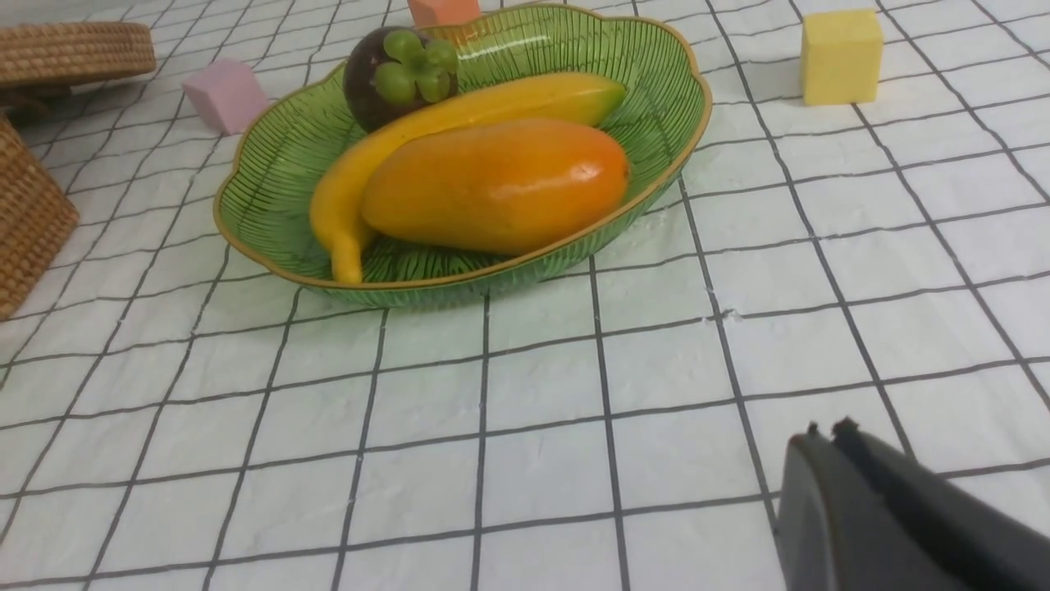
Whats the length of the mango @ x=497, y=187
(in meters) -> 0.121 meters.
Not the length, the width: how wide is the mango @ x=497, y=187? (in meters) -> 0.056 meters.
